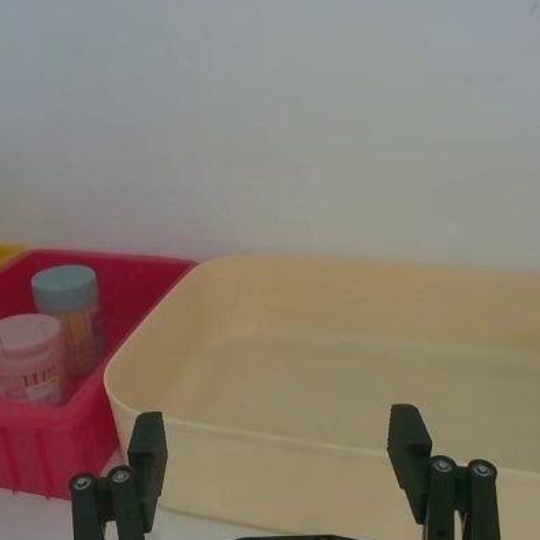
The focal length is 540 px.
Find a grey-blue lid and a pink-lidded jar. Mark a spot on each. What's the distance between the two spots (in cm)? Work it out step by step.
Grey-blue lid: at (64, 289), depth ~ 41.0 cm
Pink-lidded jar: at (22, 345), depth ~ 33.4 cm
Gap across the image ~ 3.7 cm
Depth gap = 41.0 - 33.4 = 7.6 cm
Straight-line distance = sqrt(gap across the image**2 + depth gap**2) = sqrt(3.7**2 + 7.6**2) = 8.5 cm
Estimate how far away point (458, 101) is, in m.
0.41
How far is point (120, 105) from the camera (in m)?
0.49
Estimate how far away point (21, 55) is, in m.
0.50
